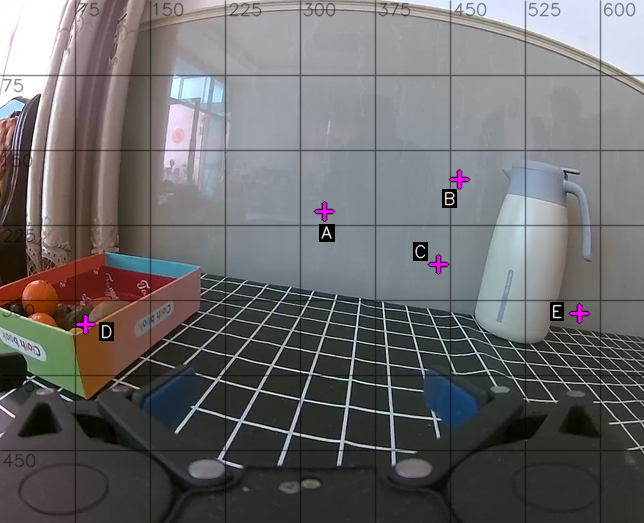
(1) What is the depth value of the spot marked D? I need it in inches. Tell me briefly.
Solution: That's 10.7 in.
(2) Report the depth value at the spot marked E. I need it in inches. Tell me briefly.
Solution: It's about 20.8 in away.
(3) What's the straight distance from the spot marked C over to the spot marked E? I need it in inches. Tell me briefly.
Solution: That's roughly 12.2 in.
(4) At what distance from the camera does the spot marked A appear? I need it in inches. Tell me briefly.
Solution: Looks like 22.8 in.
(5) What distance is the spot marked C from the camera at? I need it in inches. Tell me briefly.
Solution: Depth: 22.1 in.
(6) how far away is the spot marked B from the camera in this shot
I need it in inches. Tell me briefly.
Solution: Somewhere near 21.1 in.
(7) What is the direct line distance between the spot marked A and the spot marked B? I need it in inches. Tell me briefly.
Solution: It comes to 9.1 in.
